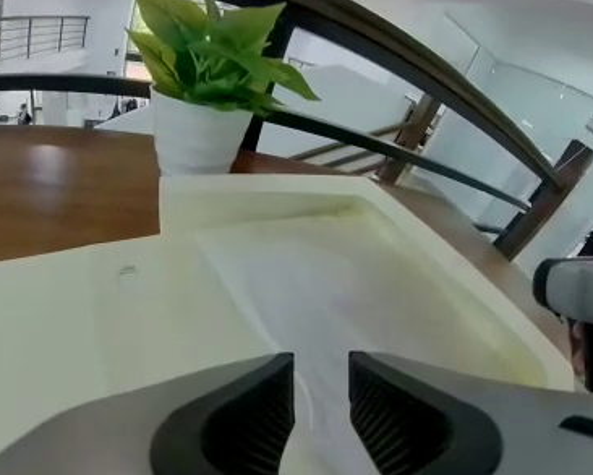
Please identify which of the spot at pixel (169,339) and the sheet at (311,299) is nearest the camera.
That would be the spot at pixel (169,339).
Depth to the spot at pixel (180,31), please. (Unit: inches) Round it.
6in, roughly.
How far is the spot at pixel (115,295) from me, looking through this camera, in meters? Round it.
It's roughly 0.15m from the lens.
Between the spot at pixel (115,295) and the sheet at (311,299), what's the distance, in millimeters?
That's roughly 143mm.
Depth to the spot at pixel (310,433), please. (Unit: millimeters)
116mm.
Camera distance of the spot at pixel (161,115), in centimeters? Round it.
It's roughly 20cm from the lens.
